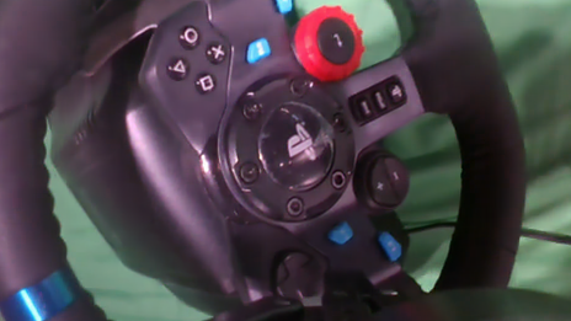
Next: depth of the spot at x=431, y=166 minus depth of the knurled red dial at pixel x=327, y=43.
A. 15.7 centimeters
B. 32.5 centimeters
A. 15.7 centimeters
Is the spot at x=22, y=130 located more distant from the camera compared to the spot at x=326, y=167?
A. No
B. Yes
A. No
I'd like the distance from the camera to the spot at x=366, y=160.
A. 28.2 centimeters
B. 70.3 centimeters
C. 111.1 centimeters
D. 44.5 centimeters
A. 28.2 centimeters
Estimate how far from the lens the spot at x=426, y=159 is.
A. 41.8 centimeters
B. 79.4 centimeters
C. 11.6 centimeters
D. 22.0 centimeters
A. 41.8 centimeters
